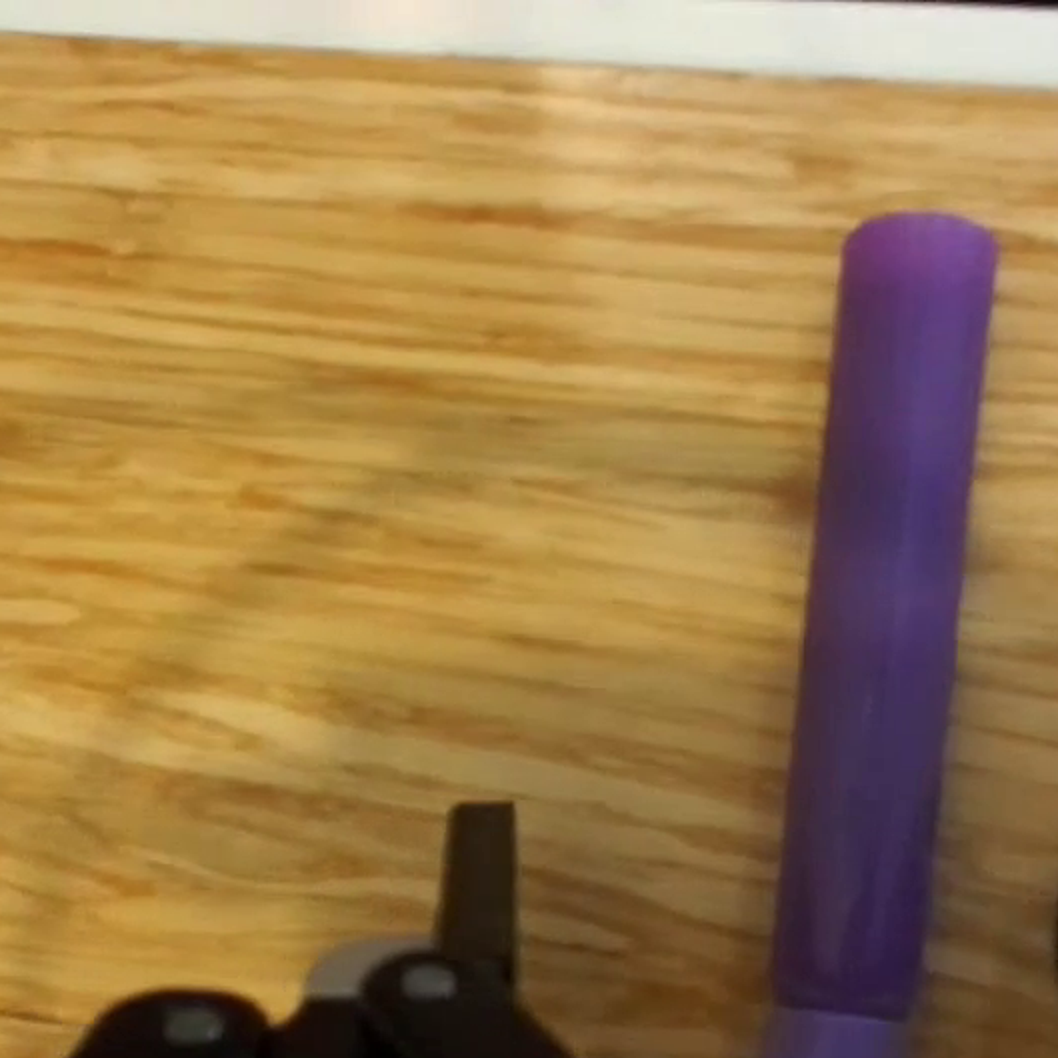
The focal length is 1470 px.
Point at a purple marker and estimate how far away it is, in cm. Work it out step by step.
Location: (923, 257)
Endpoints: (798, 700), (946, 715)
Size in pixels = √((946 − 798)² + (715 − 700)²) = 149 px
True size ≈ 1.7 cm
Distance from the camera = focal length × true size / size in pixels = 1470 × 1.7 / 149 = 16.8 cm
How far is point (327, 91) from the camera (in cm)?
20.3
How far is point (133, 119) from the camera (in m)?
0.207
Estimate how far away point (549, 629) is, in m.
0.186
